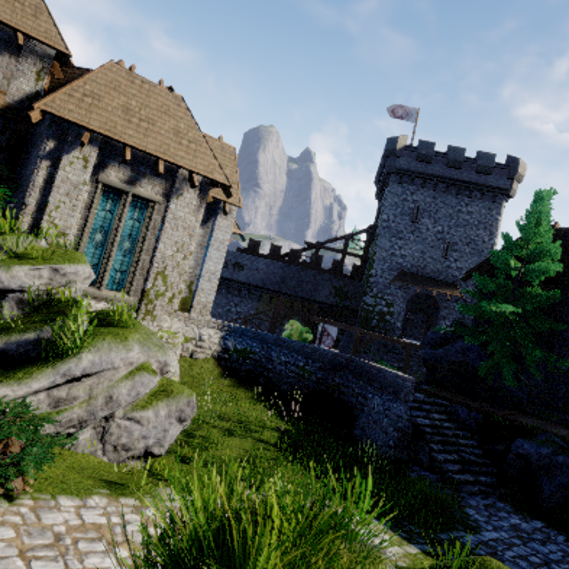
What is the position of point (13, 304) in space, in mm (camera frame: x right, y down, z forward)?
(-5463, 366, 9383)

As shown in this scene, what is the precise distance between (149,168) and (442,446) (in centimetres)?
1351

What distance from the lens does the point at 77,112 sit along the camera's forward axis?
1425 cm

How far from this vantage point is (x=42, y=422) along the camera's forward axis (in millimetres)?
7426

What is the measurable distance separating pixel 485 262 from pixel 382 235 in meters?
16.1

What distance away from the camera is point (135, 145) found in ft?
49.9

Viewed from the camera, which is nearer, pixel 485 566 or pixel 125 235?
pixel 485 566

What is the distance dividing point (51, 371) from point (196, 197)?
10209 millimetres

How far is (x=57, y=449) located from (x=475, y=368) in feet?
55.7

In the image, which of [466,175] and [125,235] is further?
[466,175]

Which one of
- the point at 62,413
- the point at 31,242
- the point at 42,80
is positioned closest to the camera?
the point at 62,413

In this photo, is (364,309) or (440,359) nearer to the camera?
(440,359)

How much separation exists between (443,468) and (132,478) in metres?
9.56

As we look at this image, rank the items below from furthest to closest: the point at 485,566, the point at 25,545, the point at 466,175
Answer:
the point at 466,175 > the point at 485,566 > the point at 25,545

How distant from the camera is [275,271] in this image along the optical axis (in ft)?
139

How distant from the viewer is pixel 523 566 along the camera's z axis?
1022cm

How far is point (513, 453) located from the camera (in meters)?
15.1

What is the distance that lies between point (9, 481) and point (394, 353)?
1381 inches

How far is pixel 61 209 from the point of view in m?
14.4

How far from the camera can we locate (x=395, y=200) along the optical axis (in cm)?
4025

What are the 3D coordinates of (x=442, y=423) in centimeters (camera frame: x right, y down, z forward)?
(533, 459, 1620)

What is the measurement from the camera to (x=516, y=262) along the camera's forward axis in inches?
846

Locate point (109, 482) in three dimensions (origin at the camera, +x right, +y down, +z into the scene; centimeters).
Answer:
(-294, 329, 812)
